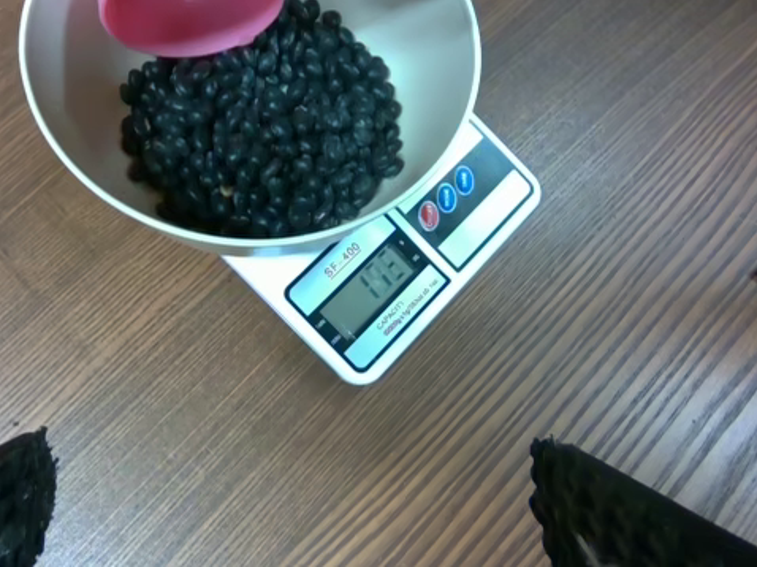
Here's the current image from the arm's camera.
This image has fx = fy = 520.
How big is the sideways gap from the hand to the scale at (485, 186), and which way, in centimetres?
About 9.6 centimetres right.
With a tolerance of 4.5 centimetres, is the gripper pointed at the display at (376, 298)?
no
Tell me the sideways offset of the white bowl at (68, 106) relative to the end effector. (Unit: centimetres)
That's 9.1 centimetres left.
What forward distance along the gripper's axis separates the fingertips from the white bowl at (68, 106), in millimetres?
That'd be 137 millimetres.
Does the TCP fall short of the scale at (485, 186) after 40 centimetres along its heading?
no
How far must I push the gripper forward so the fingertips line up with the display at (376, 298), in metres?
About 0.156 metres along the axis.
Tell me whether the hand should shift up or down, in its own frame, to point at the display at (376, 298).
It's down.
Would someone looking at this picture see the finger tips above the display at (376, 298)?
No.
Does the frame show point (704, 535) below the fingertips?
Yes.
